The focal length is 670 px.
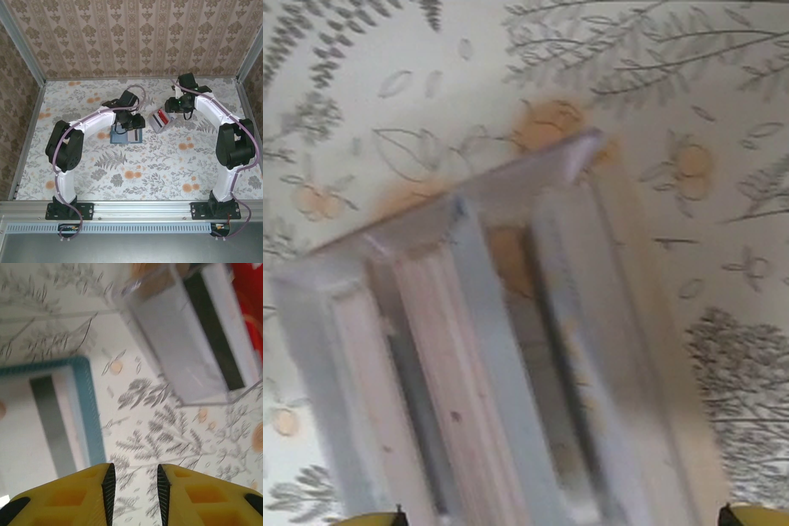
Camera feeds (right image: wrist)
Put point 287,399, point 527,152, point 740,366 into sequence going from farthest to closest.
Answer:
point 287,399
point 527,152
point 740,366

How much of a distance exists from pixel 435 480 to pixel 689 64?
137mm

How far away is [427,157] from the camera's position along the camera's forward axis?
220 millimetres

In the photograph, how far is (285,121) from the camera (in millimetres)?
236

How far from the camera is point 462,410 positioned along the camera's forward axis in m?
0.143

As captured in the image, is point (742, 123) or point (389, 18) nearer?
point (742, 123)

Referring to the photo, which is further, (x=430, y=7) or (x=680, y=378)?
(x=430, y=7)

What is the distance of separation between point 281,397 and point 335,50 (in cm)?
12.1

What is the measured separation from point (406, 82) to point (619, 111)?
7.2cm

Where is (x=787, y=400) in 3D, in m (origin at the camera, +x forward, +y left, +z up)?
(0.186, -0.075, -0.040)

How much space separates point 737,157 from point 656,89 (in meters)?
0.032

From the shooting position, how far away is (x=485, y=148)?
21.4cm

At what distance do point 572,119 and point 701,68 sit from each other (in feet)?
0.135

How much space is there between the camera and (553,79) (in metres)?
0.209

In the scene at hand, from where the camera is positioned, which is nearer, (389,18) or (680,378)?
(680,378)

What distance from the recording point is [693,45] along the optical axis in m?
0.197

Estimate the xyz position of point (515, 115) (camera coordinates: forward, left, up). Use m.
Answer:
(0.212, 0.003, 0.047)

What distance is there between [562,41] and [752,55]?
0.189 feet

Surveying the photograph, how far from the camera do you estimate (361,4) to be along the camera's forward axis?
0.229 m

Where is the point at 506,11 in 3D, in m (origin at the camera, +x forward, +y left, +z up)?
(0.214, 0.006, 0.080)

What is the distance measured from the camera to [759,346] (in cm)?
18.9

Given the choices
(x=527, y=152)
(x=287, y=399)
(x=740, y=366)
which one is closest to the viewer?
(x=740, y=366)

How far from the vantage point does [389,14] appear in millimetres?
225
